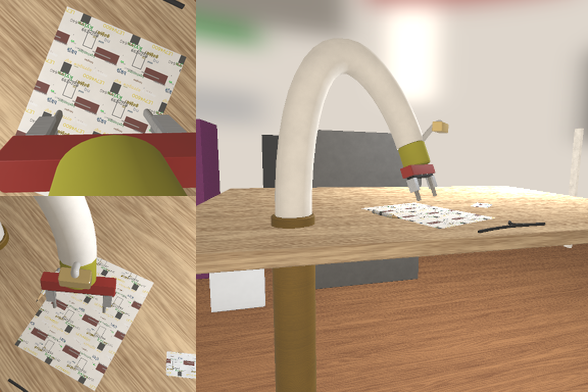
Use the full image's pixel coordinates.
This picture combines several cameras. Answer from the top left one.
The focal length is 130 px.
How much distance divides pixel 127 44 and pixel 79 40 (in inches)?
3.01

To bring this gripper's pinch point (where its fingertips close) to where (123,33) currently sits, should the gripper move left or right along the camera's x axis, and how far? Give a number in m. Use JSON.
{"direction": "right", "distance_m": 0.034}

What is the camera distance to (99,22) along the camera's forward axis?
206 millimetres

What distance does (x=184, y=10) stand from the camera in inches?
8.25

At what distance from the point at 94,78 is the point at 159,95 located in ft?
0.36

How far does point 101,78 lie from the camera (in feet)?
0.68

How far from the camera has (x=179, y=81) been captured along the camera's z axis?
0.21 m

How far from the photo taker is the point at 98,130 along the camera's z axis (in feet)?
0.69

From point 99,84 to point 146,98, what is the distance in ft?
0.26

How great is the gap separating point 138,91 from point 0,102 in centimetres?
22.2

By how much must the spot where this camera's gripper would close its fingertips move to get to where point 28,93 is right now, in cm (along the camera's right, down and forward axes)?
(-11.8, -2.7, 3.9)

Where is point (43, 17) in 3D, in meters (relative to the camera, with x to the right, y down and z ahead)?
(-0.087, -0.129, 0.204)

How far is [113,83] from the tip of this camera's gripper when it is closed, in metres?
0.06

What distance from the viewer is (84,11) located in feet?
0.67

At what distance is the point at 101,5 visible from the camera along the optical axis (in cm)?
20.6

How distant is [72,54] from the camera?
0.21 meters

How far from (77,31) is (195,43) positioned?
19.4 cm

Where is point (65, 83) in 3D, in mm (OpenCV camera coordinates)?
(-52, -23, 207)

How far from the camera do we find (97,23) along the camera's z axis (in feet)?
0.68

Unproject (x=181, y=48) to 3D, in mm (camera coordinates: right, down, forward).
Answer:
(137, -82, 211)

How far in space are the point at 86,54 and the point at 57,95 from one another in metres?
0.08
